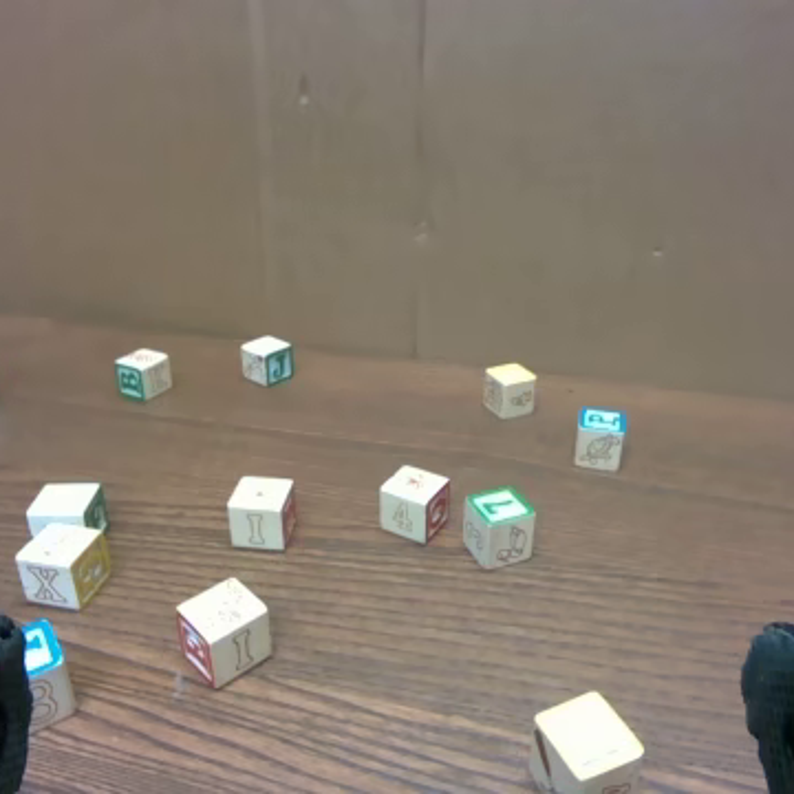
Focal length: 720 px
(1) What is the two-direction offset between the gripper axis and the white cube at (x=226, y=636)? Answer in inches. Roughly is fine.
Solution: 3 inches left, then 6 inches down
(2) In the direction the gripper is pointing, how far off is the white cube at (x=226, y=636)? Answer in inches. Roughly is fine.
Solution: 6 inches
